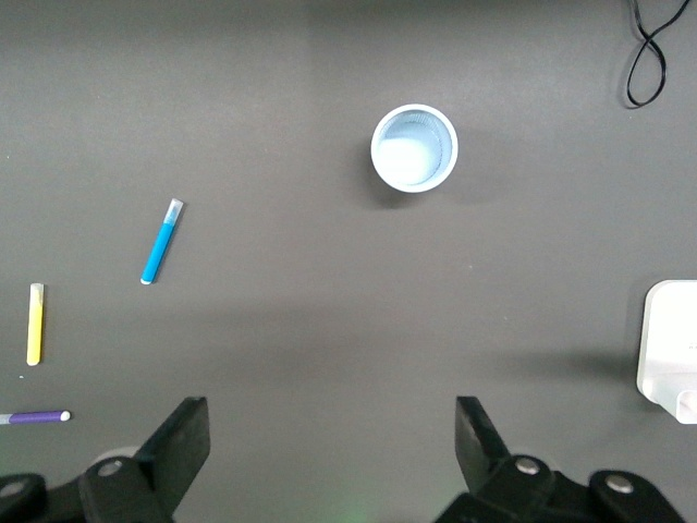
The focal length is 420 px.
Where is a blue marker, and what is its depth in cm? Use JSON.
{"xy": [172, 213], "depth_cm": 58.3}
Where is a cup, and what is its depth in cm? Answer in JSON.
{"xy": [415, 138], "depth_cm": 52.0}
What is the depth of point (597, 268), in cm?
54.4
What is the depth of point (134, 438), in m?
0.673
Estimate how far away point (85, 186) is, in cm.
59.4
